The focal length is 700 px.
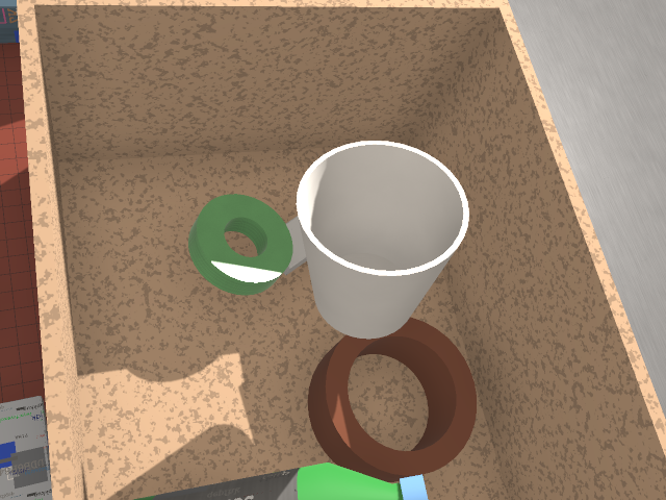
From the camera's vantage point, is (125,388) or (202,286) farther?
(202,286)

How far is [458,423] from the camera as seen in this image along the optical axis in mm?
467

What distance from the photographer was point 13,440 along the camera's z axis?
1.380 feet

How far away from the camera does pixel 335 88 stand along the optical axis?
503mm

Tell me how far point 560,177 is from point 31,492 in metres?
0.365

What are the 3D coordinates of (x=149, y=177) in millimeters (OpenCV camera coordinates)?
(-139, -55, 528)

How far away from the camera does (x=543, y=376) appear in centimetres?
45.3

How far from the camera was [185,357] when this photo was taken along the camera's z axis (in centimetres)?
48.3

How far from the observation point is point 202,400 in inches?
18.68

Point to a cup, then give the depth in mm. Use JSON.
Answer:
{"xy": [377, 230], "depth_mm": 438}

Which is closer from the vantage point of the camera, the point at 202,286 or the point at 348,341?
the point at 348,341

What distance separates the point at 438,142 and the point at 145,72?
232 millimetres

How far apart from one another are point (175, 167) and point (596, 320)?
1.049 feet

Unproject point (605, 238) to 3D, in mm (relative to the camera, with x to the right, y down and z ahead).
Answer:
(571, -25, 1499)

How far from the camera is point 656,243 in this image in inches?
60.29

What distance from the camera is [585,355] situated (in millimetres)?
413

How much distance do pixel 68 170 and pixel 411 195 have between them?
26.4 cm
